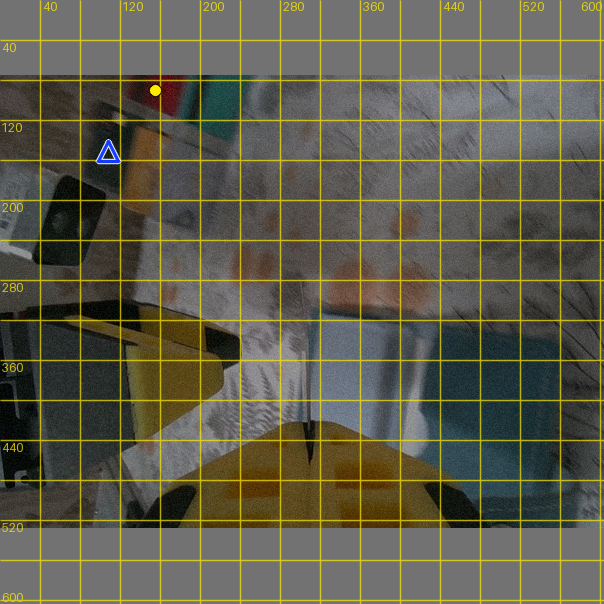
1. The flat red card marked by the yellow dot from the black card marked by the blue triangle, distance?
8.5cm.
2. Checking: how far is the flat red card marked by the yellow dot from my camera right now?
39.0cm.
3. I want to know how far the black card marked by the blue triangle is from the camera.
41.1cm.
